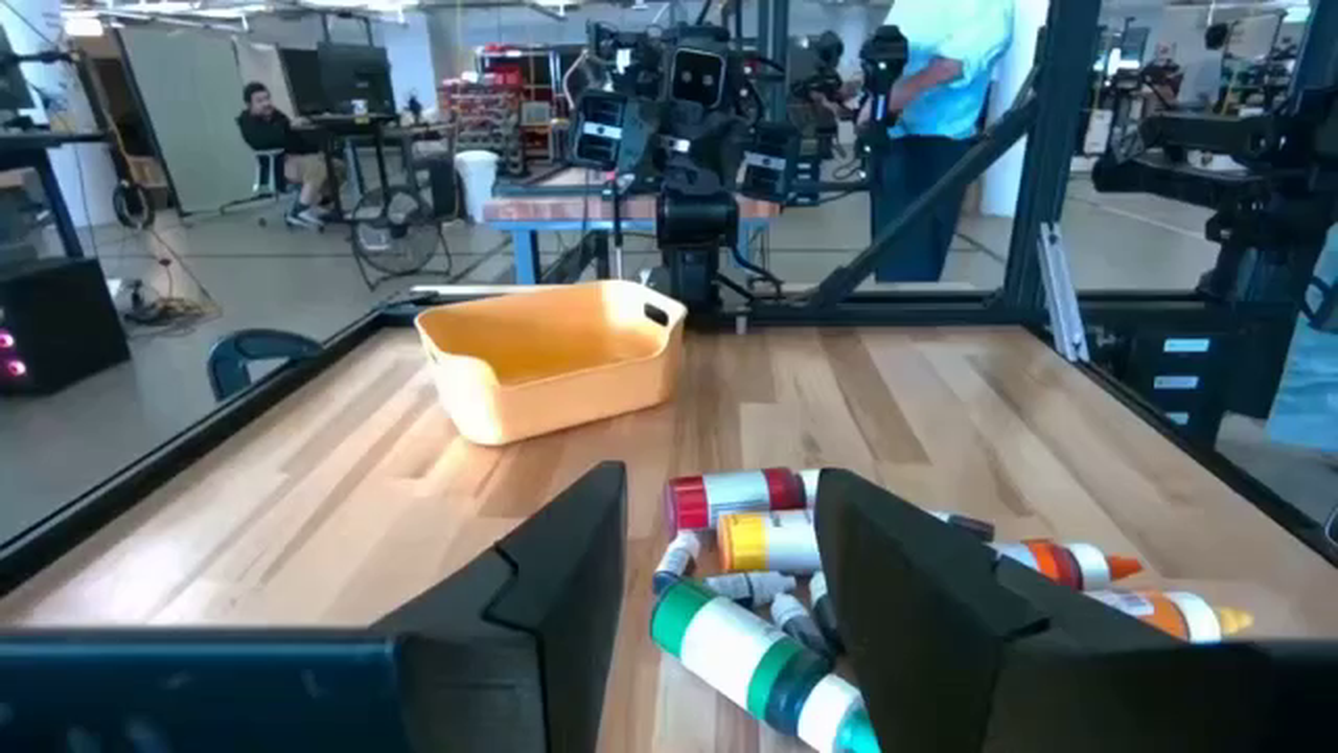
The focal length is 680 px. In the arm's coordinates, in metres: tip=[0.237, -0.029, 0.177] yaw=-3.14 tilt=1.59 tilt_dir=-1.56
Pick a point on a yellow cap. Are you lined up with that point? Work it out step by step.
Yellow cap: pixel (741, 530)
Spot straight below the gripper: below the picture
Offset right in the picture ≈ 0.022 m
Offset up in the picture ≈ 0.211 m
Picture right, in the arm's axes = (cos(yaw), sin(yaw)) = (cos(-3.14), sin(-3.14)) = (-1.000, -0.002)
Picture up, in the arm's axes = (-sin(yaw), cos(yaw)) = (0.002, -1.000)
Move = offset right × picture right + offset up × picture up = 0.022 × (-1.000, -0.002) + 0.211 × (0.002, -1.000) = (-0.022, -0.211) m
Target = tip + move = (0.237, -0.029) + (-0.022, -0.211) = (0.215, -0.240) m
Distance to move = √((-0.022)² + (-0.211)²) = 0.212 m
Lined up (within 0.02 m)? 0.212 ≥ 0.02, so no
